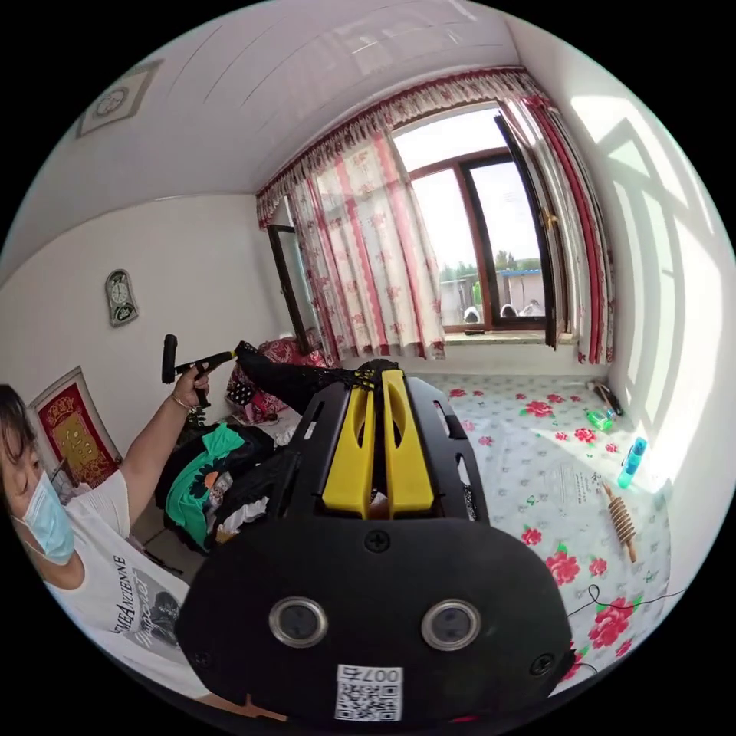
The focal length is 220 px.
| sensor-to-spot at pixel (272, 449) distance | 1.4 m. |
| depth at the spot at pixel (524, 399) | 1.4 m. |
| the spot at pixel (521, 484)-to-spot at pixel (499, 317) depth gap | 1.0 m. |
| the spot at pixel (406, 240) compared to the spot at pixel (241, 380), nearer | The spot at pixel (406, 240). |
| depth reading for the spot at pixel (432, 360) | 2.1 m. |
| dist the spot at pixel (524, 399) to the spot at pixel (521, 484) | 0.9 m. |
